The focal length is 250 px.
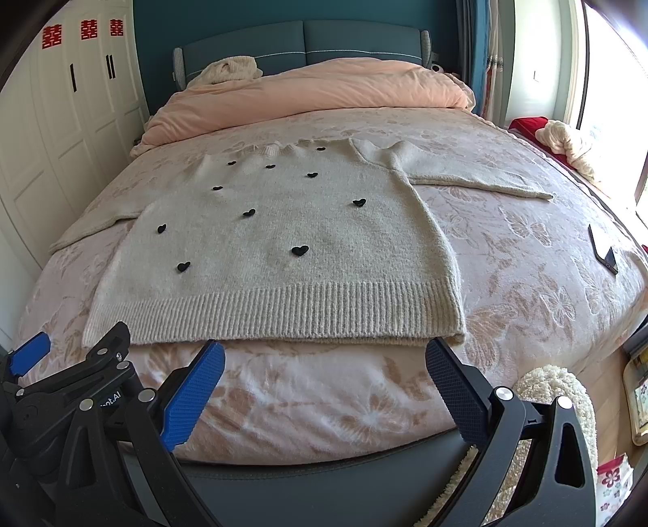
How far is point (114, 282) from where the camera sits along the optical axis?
271mm

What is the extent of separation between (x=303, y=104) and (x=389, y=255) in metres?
0.922

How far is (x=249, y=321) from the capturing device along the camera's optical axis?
229 mm

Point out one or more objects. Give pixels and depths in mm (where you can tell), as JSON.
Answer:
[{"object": "cream knit sweater", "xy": [284, 247], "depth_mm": 298}, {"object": "fluffy rug", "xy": [555, 389]}, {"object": "dark phone", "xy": [604, 247]}]

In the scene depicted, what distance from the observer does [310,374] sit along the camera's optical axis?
204mm

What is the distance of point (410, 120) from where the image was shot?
0.822 metres

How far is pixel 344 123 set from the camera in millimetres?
735

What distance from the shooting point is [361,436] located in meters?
0.177

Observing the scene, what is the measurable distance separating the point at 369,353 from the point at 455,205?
304 mm

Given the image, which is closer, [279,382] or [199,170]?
[279,382]

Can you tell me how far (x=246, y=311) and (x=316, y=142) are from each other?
48.4 cm

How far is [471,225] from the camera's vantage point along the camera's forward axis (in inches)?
13.18

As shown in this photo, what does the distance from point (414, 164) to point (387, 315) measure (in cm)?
38.3

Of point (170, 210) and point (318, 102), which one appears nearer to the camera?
point (170, 210)

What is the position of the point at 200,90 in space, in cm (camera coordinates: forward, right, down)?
(95.5, -67.2, -98.0)

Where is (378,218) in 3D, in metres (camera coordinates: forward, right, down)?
(0.329, 0.071, -0.073)

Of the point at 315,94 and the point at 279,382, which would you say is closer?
the point at 279,382

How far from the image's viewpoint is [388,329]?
0.708 feet
